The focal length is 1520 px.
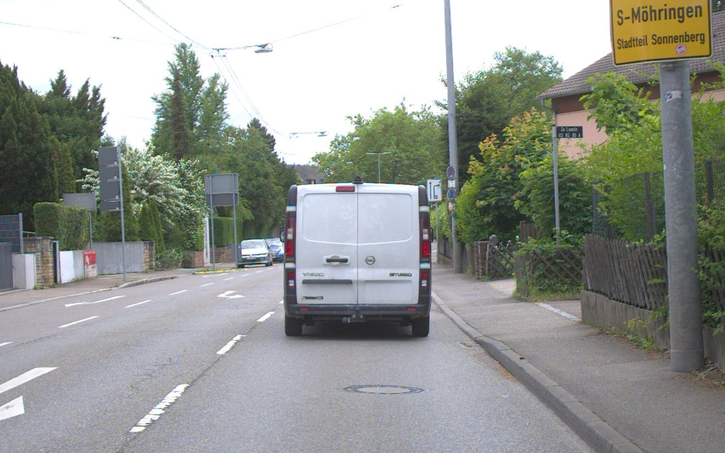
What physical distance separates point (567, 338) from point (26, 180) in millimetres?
34304

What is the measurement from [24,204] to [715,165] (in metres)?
37.6

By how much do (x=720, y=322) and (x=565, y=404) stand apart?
73.8 inches

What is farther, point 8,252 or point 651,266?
point 8,252

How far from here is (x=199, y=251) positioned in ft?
238

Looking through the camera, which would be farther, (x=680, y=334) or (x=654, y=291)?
(x=654, y=291)

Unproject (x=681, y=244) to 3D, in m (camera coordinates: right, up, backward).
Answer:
(3.01, -0.17, -14.32)

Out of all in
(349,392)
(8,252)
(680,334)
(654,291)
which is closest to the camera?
(349,392)

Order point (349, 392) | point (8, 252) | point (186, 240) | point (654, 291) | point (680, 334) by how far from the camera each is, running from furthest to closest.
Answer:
point (186, 240), point (8, 252), point (654, 291), point (680, 334), point (349, 392)

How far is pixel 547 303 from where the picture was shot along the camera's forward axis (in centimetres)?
2486

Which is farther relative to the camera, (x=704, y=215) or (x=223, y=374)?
(x=704, y=215)

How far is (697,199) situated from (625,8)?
11.6ft

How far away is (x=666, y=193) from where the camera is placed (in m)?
15.1

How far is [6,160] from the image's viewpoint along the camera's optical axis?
4839 cm

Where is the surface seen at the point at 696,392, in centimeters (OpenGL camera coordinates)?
(252, -125, -1146)

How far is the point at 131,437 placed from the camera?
33.4 feet

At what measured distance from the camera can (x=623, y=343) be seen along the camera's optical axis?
15832mm

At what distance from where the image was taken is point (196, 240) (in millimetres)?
69849

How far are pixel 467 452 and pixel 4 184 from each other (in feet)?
134

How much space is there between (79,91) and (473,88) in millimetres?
34426

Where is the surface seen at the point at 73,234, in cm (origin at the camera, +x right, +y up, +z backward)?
(-859, -23, -4508)

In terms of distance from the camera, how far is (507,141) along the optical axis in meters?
41.4

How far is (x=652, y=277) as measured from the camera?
15.5 meters
